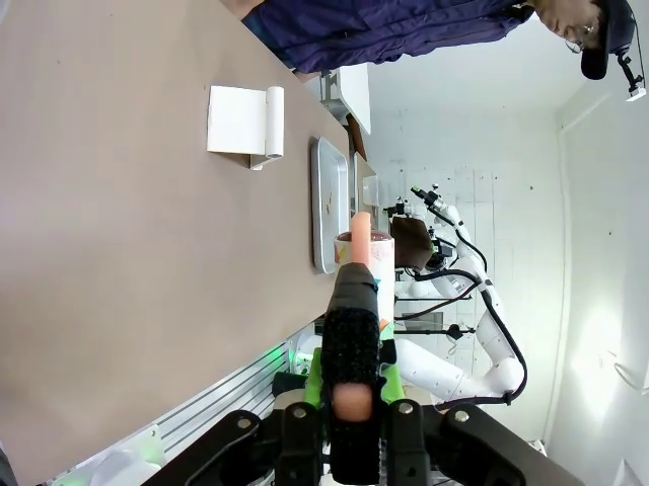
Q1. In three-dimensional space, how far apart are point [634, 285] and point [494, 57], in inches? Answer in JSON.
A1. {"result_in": 82.3}

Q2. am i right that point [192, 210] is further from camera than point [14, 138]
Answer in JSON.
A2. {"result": true}

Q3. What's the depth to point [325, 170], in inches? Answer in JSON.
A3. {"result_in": 40.5}

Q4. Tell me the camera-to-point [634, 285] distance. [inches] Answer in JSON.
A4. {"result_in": 79.9}

